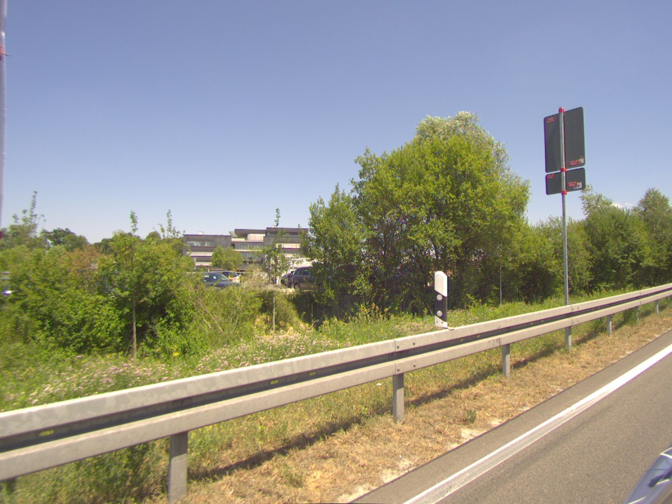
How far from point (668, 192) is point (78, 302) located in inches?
2064

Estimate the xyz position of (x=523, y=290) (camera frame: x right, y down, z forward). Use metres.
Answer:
(13.84, 2.75, 30.59)

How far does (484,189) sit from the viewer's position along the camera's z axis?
783 inches

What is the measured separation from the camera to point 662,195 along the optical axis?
43.0m

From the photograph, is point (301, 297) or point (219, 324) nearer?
point (219, 324)

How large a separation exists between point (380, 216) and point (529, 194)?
959 centimetres

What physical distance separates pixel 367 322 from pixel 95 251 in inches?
467

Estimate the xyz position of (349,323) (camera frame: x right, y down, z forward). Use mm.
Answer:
(605, 3093, 18907)

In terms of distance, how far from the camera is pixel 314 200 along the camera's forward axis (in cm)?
1781

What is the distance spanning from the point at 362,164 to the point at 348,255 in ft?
15.4

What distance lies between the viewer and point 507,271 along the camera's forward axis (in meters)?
27.6

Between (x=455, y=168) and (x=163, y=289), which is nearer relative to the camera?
(x=163, y=289)

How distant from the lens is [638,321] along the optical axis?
8.71 metres

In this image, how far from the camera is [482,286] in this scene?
25.9 m

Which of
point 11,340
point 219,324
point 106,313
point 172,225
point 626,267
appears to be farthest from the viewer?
point 626,267

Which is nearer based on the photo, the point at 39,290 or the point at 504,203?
the point at 39,290

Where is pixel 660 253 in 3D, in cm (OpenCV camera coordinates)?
(3147, 12, 4019)

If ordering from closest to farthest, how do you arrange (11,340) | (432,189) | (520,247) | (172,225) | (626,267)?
(11,340) < (432,189) < (520,247) < (172,225) < (626,267)

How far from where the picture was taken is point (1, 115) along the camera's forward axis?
90.0 inches

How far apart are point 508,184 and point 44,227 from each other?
2627 centimetres

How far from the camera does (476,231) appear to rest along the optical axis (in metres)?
22.0

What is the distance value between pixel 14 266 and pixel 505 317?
12.8m

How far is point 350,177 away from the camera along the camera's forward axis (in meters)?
19.2
